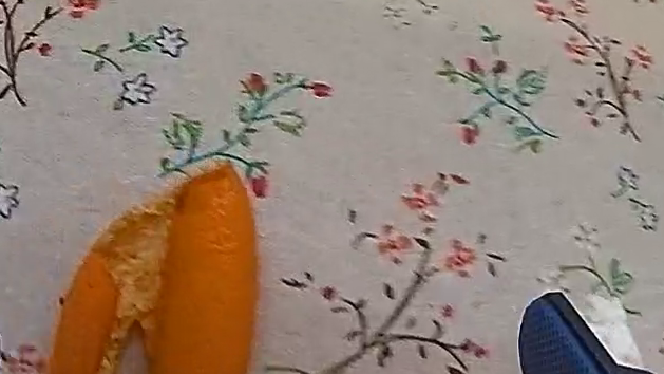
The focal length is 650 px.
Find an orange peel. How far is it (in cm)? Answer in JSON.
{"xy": [175, 268], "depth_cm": 14.3}
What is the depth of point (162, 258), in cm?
14.9
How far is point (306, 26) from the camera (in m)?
0.195
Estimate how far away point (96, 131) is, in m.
0.172
